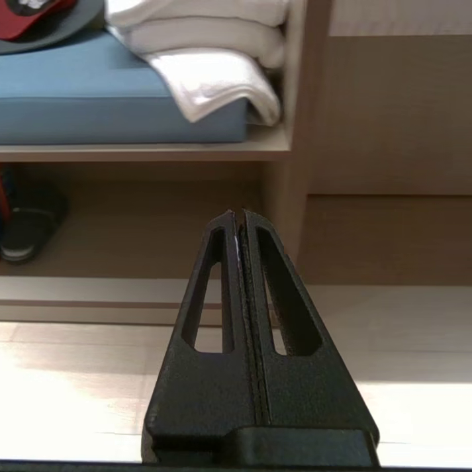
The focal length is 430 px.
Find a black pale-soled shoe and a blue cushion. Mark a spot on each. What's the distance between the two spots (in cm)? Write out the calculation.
Black pale-soled shoe: pixel (38, 209), depth ≈ 107.2 cm
Blue cushion: pixel (77, 93), depth ≈ 67.6 cm
Difference in the image plane ≈ 26.0 cm
Depth difference = 107.2 − 67.6 = 39.6 cm
Total distance = √(difference in the image plane² + depth difference²) = √(26.0² + 39.6²) = 47.4 cm
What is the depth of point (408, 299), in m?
0.997
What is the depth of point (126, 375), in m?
0.864
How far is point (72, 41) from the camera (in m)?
0.845
